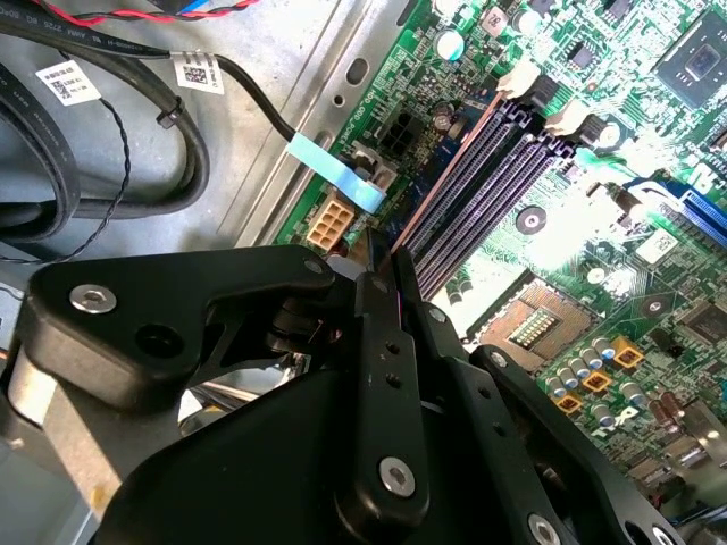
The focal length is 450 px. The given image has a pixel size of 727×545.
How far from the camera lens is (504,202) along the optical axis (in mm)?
166

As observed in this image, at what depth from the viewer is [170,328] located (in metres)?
0.071

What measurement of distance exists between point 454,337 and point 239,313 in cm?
5.7

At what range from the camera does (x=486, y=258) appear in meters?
0.185

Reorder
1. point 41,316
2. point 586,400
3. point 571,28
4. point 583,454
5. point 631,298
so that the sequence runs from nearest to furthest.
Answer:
point 41,316
point 583,454
point 571,28
point 631,298
point 586,400

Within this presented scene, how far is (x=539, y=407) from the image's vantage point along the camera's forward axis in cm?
10.2

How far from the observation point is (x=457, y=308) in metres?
0.198

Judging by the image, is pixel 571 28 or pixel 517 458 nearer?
pixel 517 458

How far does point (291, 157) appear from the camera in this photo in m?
0.175

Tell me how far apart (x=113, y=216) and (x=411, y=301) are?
125 mm

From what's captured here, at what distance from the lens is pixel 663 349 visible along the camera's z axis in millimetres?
202

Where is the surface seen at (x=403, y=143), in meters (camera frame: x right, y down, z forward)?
(0.014, -0.042, 0.149)

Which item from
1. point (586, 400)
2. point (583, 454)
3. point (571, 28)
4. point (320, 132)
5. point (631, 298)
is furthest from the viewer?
point (586, 400)

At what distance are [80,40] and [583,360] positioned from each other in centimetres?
22.9

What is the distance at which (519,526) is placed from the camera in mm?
62

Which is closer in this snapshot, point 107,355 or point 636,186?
point 107,355

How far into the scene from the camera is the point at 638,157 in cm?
16.3

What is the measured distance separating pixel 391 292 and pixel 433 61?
0.079 meters

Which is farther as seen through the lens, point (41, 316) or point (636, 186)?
point (636, 186)

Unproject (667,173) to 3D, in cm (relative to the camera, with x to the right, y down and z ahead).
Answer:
(11.3, -3.7, 16.5)

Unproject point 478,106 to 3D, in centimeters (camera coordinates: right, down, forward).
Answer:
(3.9, -5.5, 14.8)

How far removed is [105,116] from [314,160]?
8.7 centimetres

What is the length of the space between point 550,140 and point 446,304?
0.266 ft
